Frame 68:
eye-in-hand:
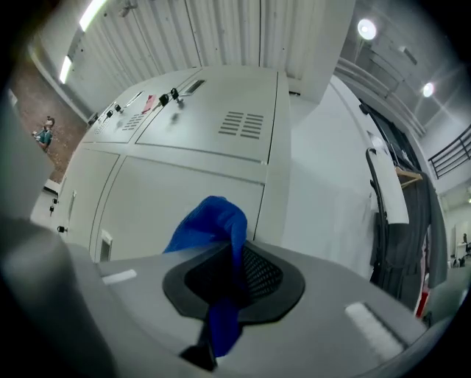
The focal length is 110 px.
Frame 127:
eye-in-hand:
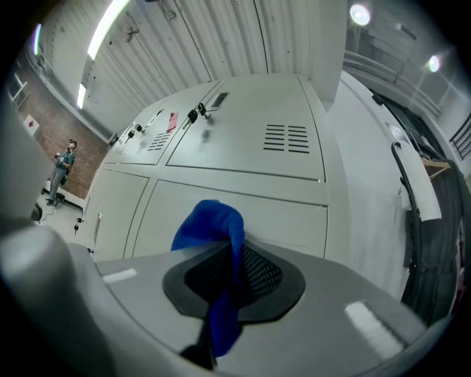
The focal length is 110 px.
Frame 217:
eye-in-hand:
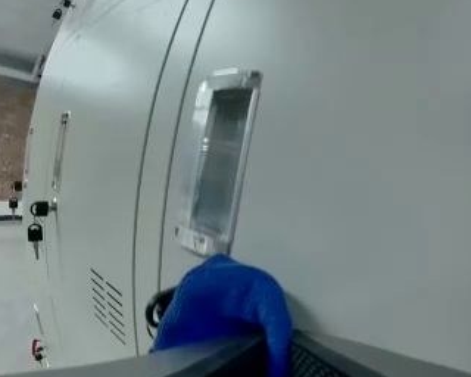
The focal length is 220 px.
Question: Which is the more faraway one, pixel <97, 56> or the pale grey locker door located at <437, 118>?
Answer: pixel <97, 56>

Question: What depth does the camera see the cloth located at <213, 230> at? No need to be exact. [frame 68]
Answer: 11 centimetres

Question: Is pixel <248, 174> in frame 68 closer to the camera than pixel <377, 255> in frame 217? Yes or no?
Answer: no

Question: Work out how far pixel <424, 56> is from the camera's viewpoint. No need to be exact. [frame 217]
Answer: 7 centimetres

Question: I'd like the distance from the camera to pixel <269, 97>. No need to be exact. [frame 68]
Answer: 21 centimetres

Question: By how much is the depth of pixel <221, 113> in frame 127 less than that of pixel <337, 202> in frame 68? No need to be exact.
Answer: 33 centimetres

